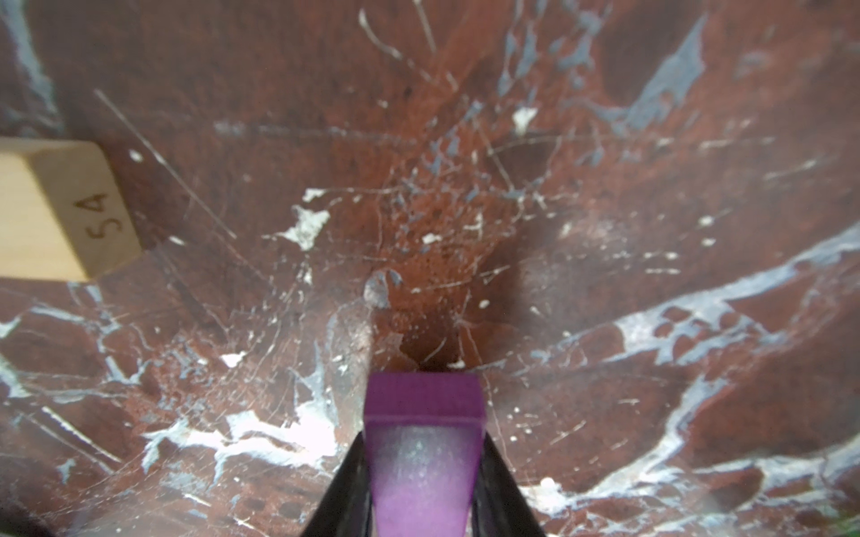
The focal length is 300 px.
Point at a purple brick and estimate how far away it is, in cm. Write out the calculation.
Position in the image: (424, 405)
Endpoints: (367, 454), (479, 454)
Size in the image = 479 - 367 = 112 px
True size ≈ 2.9 cm
Distance from the camera = focal length · true size / size in the image = 300 · 2.9 / 112 = 7.8 cm
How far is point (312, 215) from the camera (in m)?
0.070
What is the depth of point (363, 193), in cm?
6.8
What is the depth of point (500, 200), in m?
0.067
